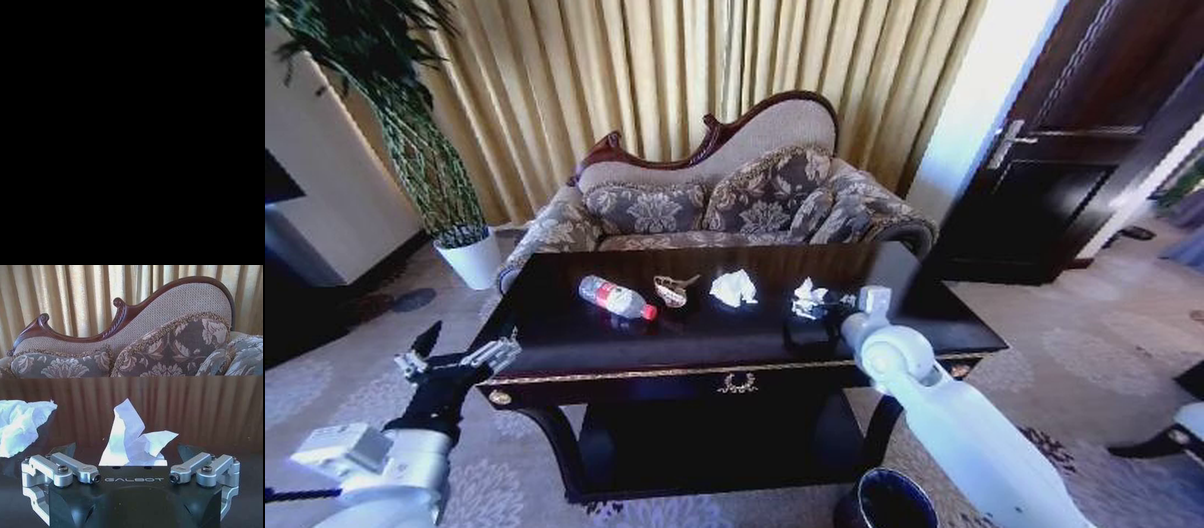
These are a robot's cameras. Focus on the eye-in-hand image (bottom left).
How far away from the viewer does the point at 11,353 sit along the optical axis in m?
1.631

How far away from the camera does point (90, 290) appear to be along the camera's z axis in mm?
1948

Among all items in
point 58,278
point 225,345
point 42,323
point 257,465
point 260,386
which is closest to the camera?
point 257,465

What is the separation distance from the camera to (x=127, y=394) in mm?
386

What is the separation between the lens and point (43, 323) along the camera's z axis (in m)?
1.574

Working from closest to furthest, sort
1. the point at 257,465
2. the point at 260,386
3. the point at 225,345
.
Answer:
the point at 257,465
the point at 260,386
the point at 225,345

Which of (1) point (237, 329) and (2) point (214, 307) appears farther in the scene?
(1) point (237, 329)

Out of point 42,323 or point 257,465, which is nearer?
point 257,465

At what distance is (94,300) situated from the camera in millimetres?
1987

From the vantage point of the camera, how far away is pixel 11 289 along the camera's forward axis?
1950 mm

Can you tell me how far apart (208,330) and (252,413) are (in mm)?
1093

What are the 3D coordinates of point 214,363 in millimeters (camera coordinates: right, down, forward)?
(395, -155, 1045)

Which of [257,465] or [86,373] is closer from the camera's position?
[257,465]

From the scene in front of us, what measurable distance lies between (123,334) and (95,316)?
25.61 inches

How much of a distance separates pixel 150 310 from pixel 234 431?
138.4 cm

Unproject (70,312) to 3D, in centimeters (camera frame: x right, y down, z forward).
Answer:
(-58.3, -81.1, 202.8)

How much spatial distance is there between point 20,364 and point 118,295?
1.093 metres

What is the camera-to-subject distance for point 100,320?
2063mm

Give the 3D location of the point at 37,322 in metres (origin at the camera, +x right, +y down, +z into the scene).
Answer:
(-0.703, -0.556, 1.565)

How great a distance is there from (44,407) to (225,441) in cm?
25.4

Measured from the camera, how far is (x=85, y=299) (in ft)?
6.463

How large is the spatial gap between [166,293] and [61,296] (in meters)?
1.050

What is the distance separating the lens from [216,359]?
1077 mm
